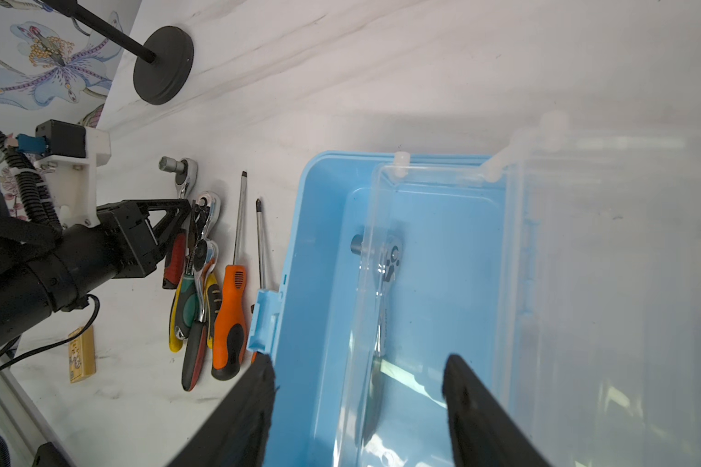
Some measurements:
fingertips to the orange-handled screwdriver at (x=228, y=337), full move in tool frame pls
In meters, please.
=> left: 0.118, down: 0.153 and forward: 0.145
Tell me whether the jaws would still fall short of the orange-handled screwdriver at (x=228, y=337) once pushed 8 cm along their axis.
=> Yes.
